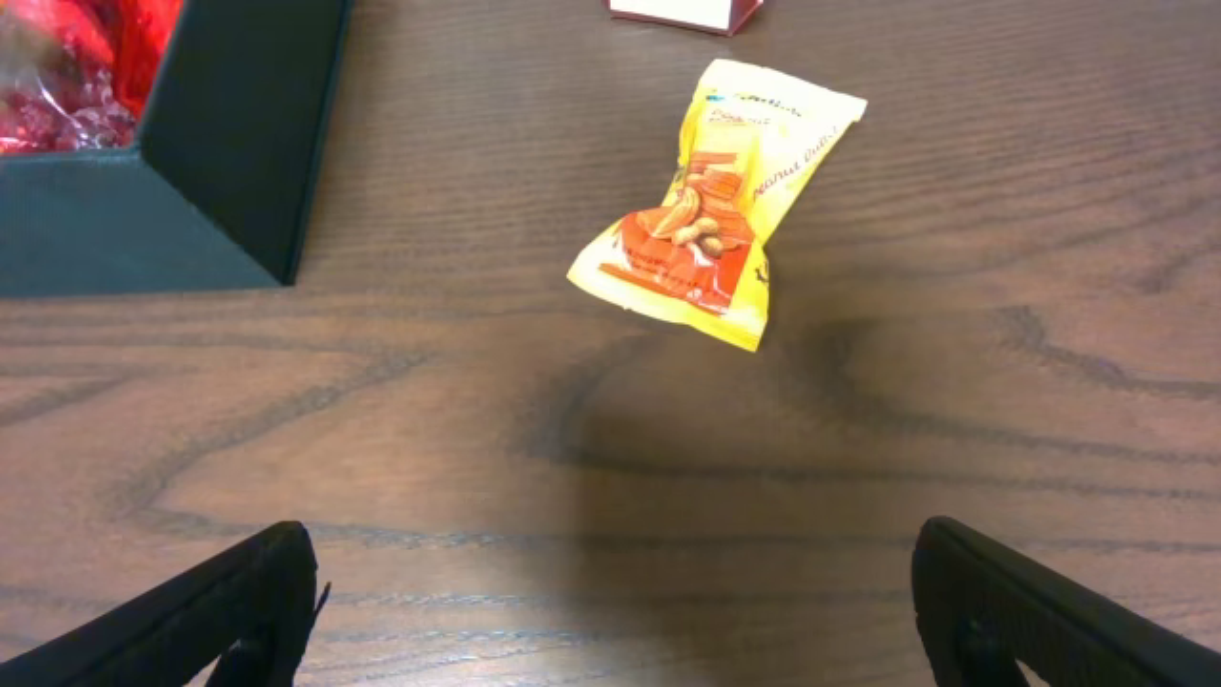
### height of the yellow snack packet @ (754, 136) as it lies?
It stands 1.5 inches high.

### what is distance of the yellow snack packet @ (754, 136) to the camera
Roughly 8.2 inches from the viewpoint.

